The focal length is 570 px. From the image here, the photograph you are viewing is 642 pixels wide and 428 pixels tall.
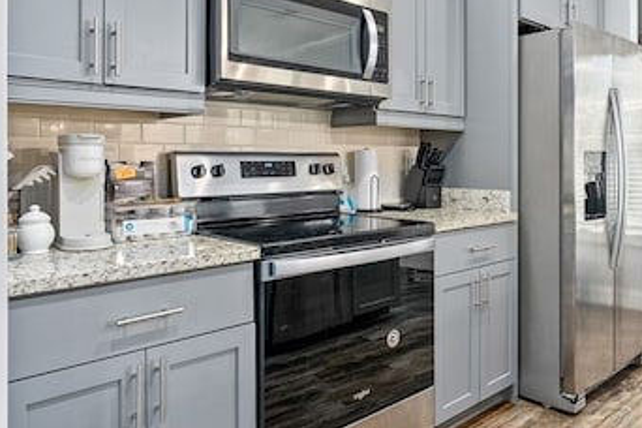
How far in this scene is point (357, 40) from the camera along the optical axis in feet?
7.49

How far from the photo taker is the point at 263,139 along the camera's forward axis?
2500 mm

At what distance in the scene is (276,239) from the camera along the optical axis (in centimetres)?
184

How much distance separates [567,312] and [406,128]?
119 cm

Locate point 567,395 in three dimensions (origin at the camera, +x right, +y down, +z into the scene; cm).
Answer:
(115, 84, 256)

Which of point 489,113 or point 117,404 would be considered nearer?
point 117,404

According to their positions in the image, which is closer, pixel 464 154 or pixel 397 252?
pixel 397 252

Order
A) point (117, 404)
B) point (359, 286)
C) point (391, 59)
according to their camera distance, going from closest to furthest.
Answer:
point (117, 404) < point (359, 286) < point (391, 59)

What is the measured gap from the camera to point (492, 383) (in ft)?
8.52

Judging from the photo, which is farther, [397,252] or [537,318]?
[537,318]

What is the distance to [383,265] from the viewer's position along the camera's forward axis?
79.3 inches

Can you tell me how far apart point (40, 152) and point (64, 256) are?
1.62 feet

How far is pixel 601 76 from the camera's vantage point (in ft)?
8.43

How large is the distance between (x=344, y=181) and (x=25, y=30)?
1488mm

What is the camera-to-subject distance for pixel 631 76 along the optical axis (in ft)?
9.17

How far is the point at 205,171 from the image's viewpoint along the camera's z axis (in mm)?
2259

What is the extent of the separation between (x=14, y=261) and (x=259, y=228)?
2.72 feet

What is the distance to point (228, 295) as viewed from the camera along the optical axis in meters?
1.67

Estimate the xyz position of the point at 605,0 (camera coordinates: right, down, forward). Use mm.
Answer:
(1788, -1339, 3252)

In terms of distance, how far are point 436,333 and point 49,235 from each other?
143 cm

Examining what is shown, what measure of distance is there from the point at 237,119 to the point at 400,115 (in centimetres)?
72

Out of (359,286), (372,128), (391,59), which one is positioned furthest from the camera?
(372,128)

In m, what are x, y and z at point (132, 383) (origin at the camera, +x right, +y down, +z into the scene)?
(-0.45, 0.41, 1.53)
